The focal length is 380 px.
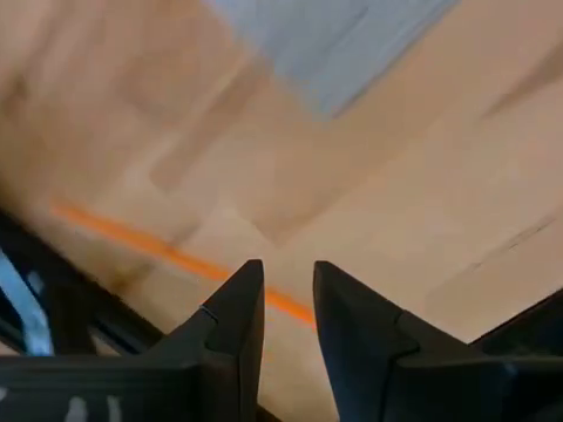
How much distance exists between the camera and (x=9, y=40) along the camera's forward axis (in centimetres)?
18.8

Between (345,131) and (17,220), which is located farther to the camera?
(17,220)

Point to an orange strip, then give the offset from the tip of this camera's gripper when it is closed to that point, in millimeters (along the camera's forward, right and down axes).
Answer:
(150, 244), offset (127, -87, 1)

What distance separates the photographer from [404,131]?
0.204m

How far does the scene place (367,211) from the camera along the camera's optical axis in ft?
0.735

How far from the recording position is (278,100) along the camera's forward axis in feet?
0.652

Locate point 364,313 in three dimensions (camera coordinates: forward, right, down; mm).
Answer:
(74, 16, 20)

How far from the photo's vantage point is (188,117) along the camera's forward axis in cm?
20.3

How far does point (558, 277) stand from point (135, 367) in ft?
0.905

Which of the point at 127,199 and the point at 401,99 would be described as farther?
the point at 127,199

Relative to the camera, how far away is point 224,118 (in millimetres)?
203

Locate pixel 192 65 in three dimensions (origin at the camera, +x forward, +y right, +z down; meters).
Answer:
(0.192, -0.046, -0.075)

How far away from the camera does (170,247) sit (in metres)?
0.238

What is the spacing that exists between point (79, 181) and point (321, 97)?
149 millimetres

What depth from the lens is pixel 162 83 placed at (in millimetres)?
196

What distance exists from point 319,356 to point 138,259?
14.4cm

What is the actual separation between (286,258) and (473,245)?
4.38 inches
